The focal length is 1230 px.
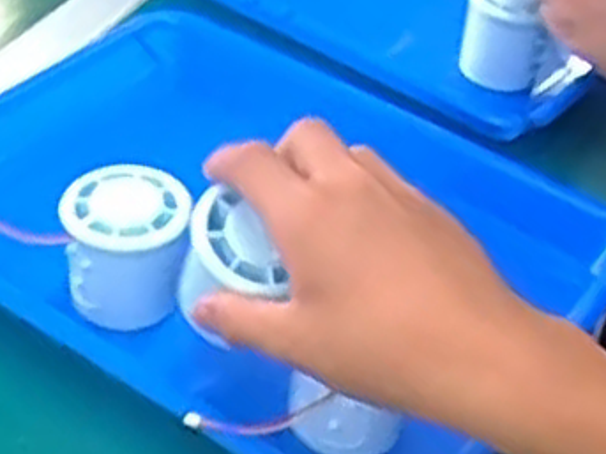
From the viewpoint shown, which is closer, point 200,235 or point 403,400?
point 403,400

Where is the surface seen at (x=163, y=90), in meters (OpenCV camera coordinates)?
(-0.082, -0.080, 0.720)

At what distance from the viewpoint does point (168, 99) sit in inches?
28.22

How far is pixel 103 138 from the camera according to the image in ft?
2.317

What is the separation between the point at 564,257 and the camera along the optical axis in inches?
25.34

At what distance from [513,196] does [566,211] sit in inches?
1.13

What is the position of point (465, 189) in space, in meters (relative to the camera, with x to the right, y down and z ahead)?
(0.087, -0.020, 0.657)

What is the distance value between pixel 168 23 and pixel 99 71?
0.052 metres

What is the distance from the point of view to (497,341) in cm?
41.0

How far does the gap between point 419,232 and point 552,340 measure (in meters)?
0.061

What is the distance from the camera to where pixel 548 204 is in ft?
2.109

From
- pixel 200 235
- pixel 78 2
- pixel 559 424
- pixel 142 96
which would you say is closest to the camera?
pixel 559 424

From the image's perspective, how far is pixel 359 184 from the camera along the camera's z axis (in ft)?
1.494

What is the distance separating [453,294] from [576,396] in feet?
0.173

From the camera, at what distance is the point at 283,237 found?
45.2cm

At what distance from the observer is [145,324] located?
57.5cm

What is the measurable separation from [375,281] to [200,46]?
341mm

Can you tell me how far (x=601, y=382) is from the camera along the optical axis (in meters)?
0.407

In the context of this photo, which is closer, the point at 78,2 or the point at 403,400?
the point at 403,400

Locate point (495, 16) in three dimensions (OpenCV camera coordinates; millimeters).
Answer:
(119, -130, 749)

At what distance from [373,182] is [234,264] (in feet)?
0.232

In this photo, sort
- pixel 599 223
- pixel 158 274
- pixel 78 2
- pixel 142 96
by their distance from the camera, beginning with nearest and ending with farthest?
pixel 158 274 < pixel 599 223 < pixel 142 96 < pixel 78 2

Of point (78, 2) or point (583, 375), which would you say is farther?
point (78, 2)
